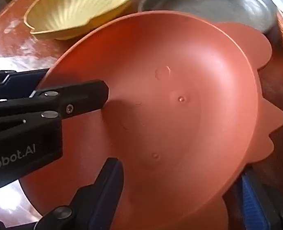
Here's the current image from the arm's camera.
Input: What's the depth of the spot at pixel [97, 200] in this frame (centimetres)?
Output: 9.0
Input: what is distance of the spot at pixel [108, 148] to the camera
Give it in centimetres.
Output: 15.6
Input: What distance is there between the spot at pixel [108, 148] and the spot at pixel [202, 171] (centimetres)?
Output: 6.1
Input: closer one? the spot at pixel [200, 111] / the spot at pixel [114, 84]
Output: spot at pixel [200, 111]
Input: Give me the range from the camera to the spot at pixel [248, 196]. Give it in centimetres.
Output: 8.9
